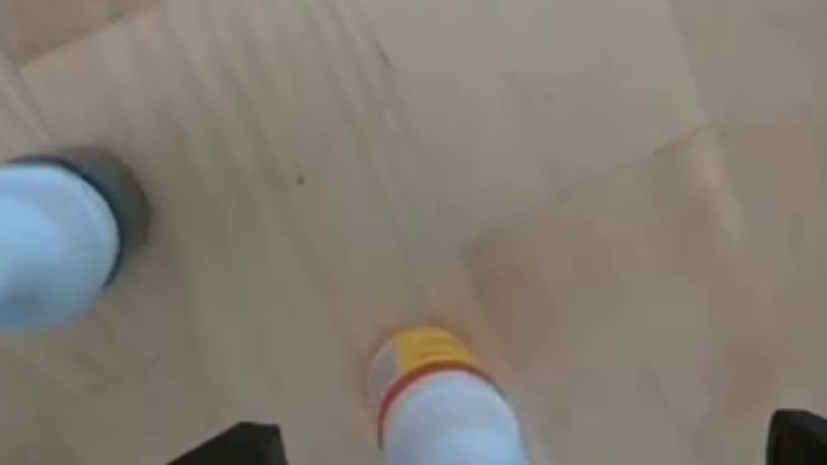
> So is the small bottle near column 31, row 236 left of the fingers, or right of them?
left
